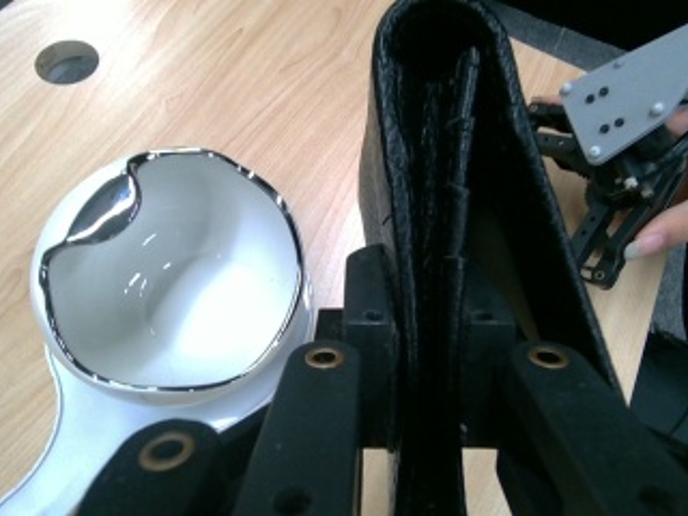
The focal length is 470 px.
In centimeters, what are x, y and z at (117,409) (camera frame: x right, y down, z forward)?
(-13.4, 9.0, 28.1)

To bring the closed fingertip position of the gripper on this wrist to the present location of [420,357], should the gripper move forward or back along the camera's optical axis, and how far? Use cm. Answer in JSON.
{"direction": "back", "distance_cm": 3.0}

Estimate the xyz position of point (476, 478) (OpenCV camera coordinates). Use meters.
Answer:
(0.083, 0.138, 0.288)

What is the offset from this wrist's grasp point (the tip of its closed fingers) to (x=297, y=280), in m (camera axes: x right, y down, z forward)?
(-0.039, 0.005, 0.145)

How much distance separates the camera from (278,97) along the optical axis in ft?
1.30

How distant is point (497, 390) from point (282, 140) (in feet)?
1.10

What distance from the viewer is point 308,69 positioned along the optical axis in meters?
0.41

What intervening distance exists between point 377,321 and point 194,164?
20.2 cm

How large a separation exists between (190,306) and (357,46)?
0.28 m

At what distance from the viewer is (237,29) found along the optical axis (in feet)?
1.40

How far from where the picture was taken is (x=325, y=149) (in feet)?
1.25

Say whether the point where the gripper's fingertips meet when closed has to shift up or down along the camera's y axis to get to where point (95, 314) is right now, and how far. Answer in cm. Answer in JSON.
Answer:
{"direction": "down", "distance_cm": 2.2}

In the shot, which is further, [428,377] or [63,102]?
[63,102]

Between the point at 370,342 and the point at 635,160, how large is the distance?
255mm

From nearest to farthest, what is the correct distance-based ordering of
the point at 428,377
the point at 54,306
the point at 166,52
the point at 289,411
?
the point at 289,411 → the point at 428,377 → the point at 54,306 → the point at 166,52

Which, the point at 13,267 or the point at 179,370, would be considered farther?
the point at 13,267

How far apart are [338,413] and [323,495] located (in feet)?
0.04

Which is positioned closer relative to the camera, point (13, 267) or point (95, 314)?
point (95, 314)

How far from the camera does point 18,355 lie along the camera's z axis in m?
0.30

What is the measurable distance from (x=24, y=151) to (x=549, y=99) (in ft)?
1.28

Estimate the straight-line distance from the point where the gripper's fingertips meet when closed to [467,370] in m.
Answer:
0.04

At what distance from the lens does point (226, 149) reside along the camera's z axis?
37.3 cm

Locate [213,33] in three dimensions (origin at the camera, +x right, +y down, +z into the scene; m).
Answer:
(-0.116, -0.201, 0.421)

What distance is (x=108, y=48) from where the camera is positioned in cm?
40.4

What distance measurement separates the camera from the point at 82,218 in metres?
0.21

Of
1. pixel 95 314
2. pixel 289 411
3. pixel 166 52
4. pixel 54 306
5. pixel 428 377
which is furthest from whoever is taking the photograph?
pixel 166 52

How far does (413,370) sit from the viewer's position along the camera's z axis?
8.2 cm
